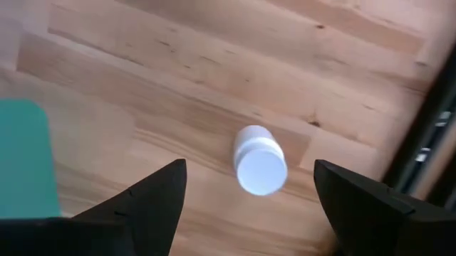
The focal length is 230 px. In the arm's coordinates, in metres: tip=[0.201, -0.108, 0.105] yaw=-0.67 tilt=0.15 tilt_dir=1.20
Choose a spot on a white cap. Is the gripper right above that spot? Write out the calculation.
White cap: at (260, 164)
Where the gripper would land: (250, 136)
Gap right in the image ≈ 0.007 m
Gap up in the image ≈ -0.015 m
Image right, in the arm's axes = (cos(yaw), sin(yaw)) = (cos(-0.67), sin(-0.67)) = (0.784, -0.621)
Image up, in the arm's axes = (-sin(yaw), cos(yaw)) = (0.621, 0.784)
Move = gap right · image right + gap up · image up = 0.007 · (0.784, -0.621) + (-0.015) · (0.621, 0.784) = (-0.004, -0.016) m
Target = tip + move = (0.201, -0.108) + (-0.004, -0.016) = (0.197, -0.124) m
Distance to move = √((-0.004)² + (-0.016)²) = 0.016 m
Lined up (within 0.02 m)? 0.016 < 0.02, so yes
